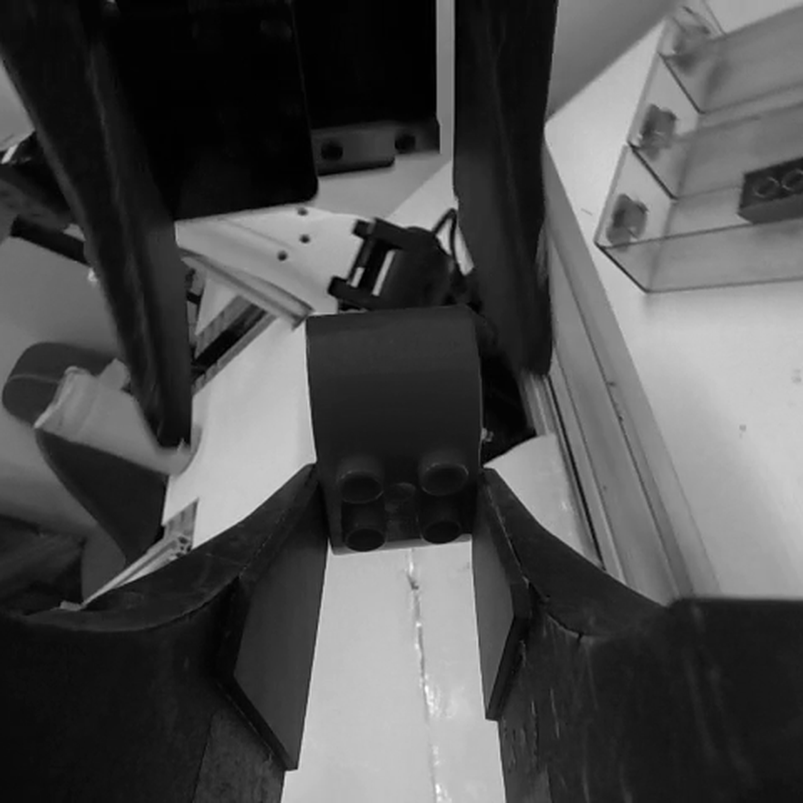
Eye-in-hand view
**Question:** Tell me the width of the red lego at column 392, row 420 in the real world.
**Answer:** Best guess: 0.032 m.

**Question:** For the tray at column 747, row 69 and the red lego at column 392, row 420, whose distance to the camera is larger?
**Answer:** The tray is more distant.

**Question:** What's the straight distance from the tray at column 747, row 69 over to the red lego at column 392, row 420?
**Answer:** They're about 0.501 m apart.

